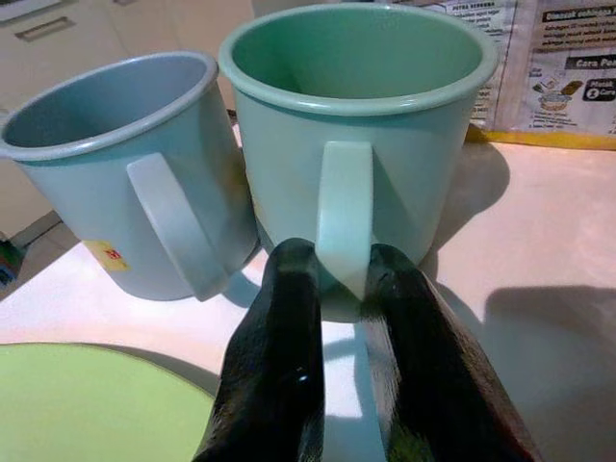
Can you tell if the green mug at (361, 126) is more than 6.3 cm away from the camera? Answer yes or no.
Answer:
Yes.
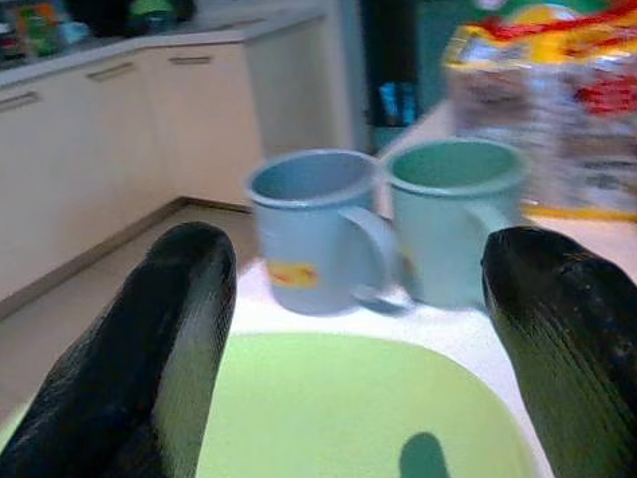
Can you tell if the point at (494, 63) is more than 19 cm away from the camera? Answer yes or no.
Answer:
Yes.
